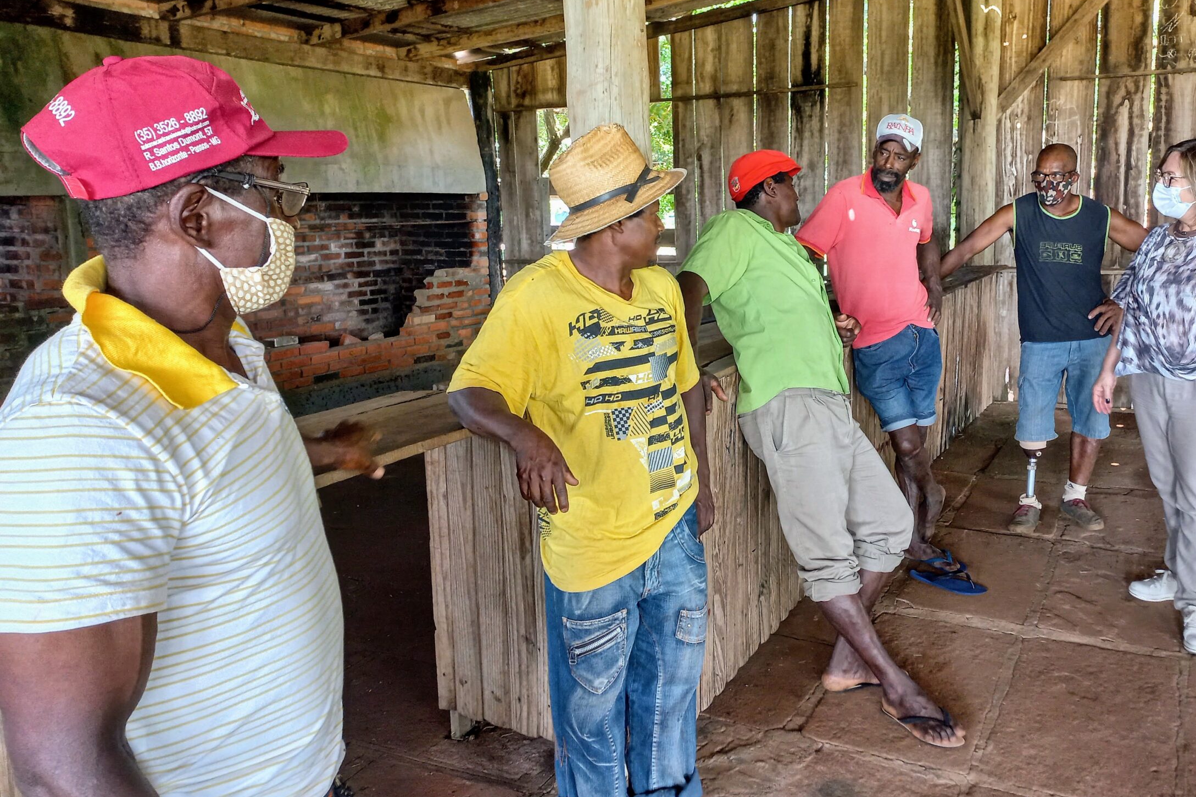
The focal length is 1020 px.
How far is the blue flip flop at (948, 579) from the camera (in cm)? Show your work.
Opposite edges: (911, 568), (985, 592)
Actual size ≈ 29.6 cm
Size in pixels = sqrt((985 - 911)^2 + (592 - 568)^2) = 78 px
Distance from the camera = focal length * actual size / size in pixels = 1020 * 29.6 / 78 = 387.1 cm
